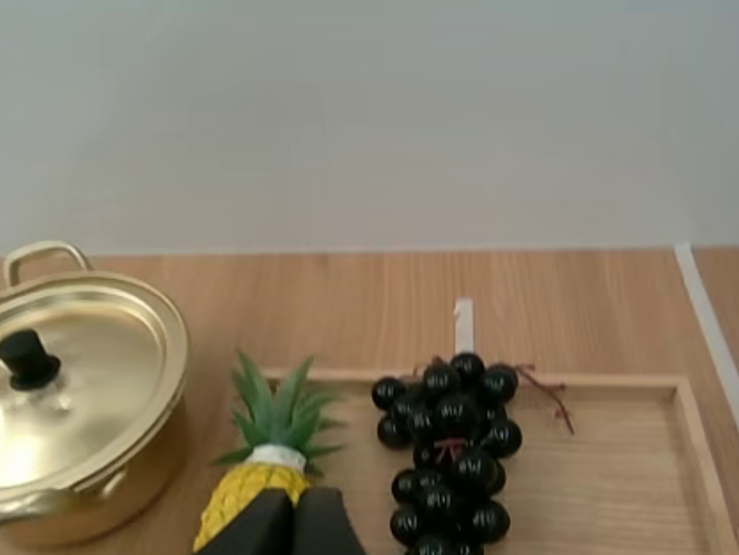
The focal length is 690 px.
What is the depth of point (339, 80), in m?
0.45
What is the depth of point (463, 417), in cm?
34.1
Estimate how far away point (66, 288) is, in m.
0.43
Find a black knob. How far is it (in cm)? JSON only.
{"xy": [22, 351], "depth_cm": 35.7}
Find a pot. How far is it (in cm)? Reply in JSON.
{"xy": [34, 421], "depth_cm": 35.5}
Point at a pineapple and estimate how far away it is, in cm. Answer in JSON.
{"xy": [282, 422], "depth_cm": 36.3}
